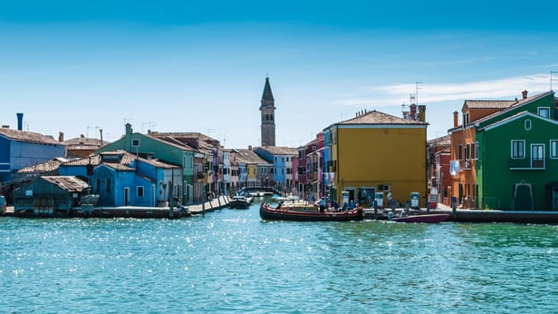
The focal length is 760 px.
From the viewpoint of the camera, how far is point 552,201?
2042 inches

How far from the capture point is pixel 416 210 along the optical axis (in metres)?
52.6

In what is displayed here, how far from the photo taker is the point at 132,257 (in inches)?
1334

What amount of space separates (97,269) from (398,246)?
14.8 meters

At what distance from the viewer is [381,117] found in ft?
199

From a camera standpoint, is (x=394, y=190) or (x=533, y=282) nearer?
(x=533, y=282)

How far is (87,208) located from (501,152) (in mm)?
29433

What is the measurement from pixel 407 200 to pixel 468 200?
200 inches

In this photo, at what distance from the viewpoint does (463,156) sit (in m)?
58.8

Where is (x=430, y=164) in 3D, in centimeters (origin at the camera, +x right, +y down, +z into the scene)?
(1452, 74, 7288)

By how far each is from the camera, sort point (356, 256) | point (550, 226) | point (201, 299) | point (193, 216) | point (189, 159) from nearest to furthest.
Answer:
point (201, 299)
point (356, 256)
point (550, 226)
point (193, 216)
point (189, 159)

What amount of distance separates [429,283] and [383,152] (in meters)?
32.2

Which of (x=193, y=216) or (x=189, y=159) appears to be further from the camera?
(x=189, y=159)

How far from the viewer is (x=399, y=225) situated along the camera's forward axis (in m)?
48.8

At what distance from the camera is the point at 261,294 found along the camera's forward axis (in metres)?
25.3

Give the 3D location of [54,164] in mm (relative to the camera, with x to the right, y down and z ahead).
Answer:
(-18726, 643, 63626)

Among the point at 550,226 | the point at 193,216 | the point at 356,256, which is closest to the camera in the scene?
the point at 356,256

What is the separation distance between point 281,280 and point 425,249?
1099 centimetres

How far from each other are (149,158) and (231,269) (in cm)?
3732

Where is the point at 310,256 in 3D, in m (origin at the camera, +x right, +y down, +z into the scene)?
(1.40, 4.45, 34.16)

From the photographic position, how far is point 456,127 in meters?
60.1

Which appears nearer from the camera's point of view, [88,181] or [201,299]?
[201,299]

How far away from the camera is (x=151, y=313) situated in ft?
73.8
